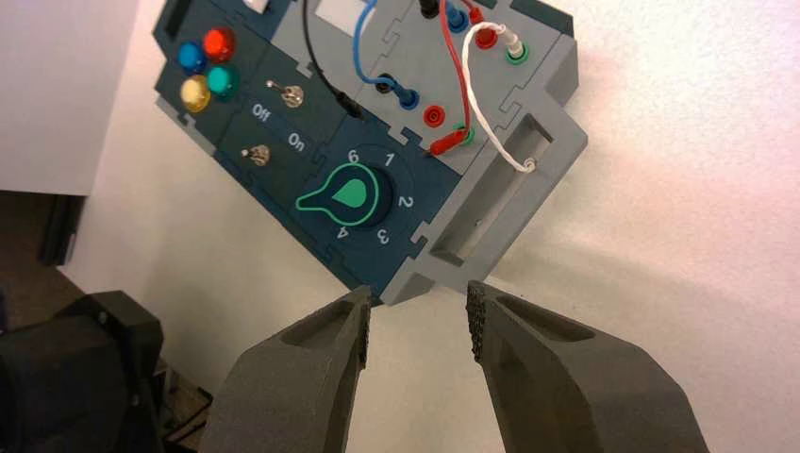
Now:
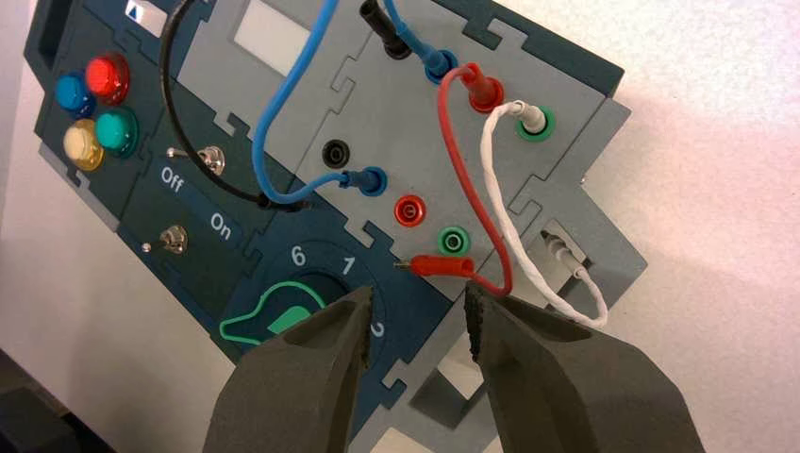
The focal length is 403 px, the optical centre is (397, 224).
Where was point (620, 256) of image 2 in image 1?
[570, 131]
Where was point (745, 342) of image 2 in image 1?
[679, 230]
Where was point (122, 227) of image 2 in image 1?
[217, 152]
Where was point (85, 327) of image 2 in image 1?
[157, 265]
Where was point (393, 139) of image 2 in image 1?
[424, 70]
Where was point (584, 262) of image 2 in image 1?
[548, 139]
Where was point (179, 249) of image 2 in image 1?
[263, 162]
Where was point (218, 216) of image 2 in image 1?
[295, 135]
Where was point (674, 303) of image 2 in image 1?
[628, 205]
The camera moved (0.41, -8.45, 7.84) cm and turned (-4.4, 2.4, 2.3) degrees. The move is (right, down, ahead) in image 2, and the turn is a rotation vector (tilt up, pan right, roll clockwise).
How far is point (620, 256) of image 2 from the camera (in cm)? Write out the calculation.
Match in image 1: (570, 131)
Lens distortion: small
Corrected for the turn = (570, 131) rotated by (4.4, -2.4, -2.3) degrees = (549, 93)
Parallax in y = 93 - 256 = -163 px
Pixels from centre = 93 - 224 = -131 px
Depth = (focal length * move down - pixels from centre * move ahead) / parallax = (403 * (-8.45) - (-131) * 7.84) / (-163) = (-3405.35 - (-1027.04)) / (-163) = -2378.31 / (-163) = 14.6 cm
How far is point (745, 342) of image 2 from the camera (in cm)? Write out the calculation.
Match in image 1: (679, 230)
Lens distortion: small
Corrected for the turn = (679, 230) rotated by (4.4, -2.4, -2.3) degrees = (655, 189)
Parallax in y = 189 - 342 = -153 px
Pixels from centre = 189 - 224 = -35 px
Depth = (focal length * move down - pixels from centre * move ahead) / parallax = (403 * (-8.45) - (-35) * 7.84) / (-153) = (-3405.35 - (-274.4)) / (-153) = -3130.95 / (-153) = 20.5 cm
